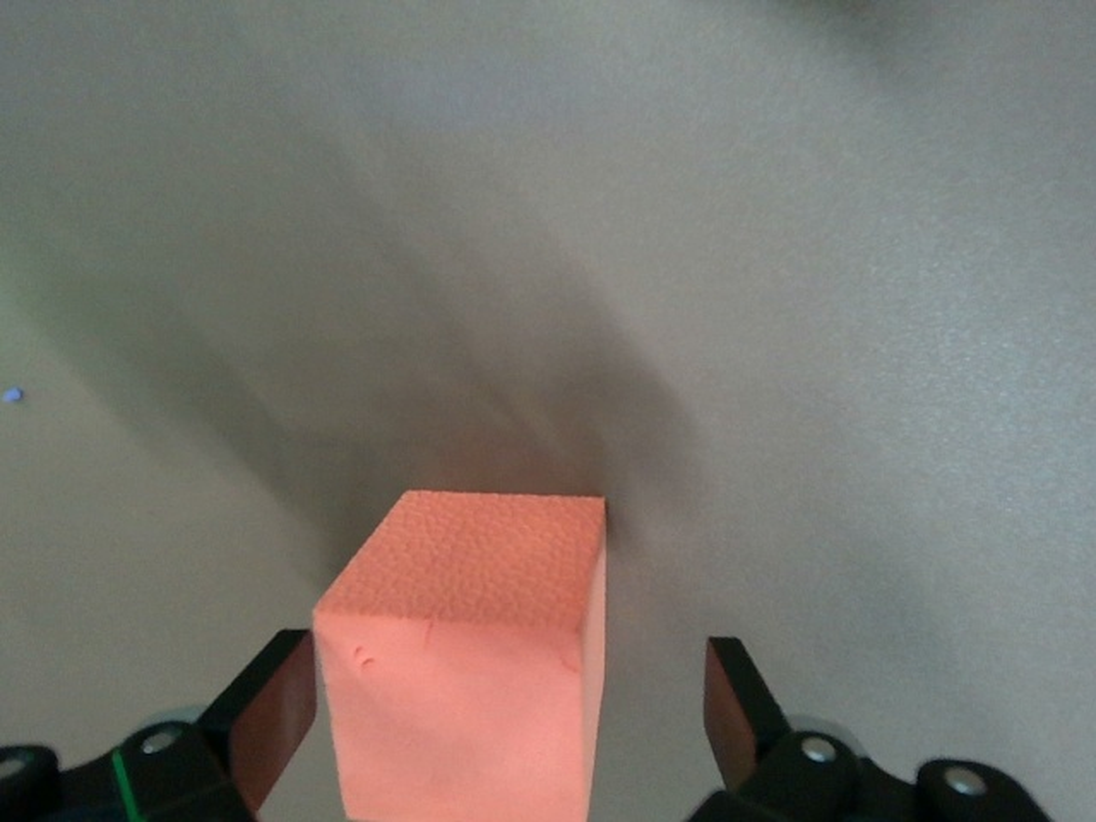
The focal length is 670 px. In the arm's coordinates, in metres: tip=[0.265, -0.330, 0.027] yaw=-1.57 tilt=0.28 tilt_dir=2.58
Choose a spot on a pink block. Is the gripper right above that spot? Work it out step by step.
Pink block: at (463, 624)
Going straight down, the gripper lands at: (511, 669)
Error right in the image: about -0.003 m
Error up in the image: about 0.030 m
Image right, in the arm's axes = (cos(yaw), sin(yaw)) = (cos(-1.57), sin(-1.57)) = (0.001, -1.000)
Image up, in the arm's axes = (-sin(yaw), cos(yaw)) = (1.000, 0.001)
Move = error right * image right + error up * image up = -0.003 * (0.001, -1.000) + 0.030 * (1.000, 0.001) = (0.030, 0.003) m
Target = tip + move = (0.265, -0.330) + (0.030, 0.003) = (0.295, -0.327) m
Distance to move = sqrt(0.030^2 + 0.003^2) = 0.030 m
Lined up (within 0.02 m)? 0.030 >= 0.02, so no
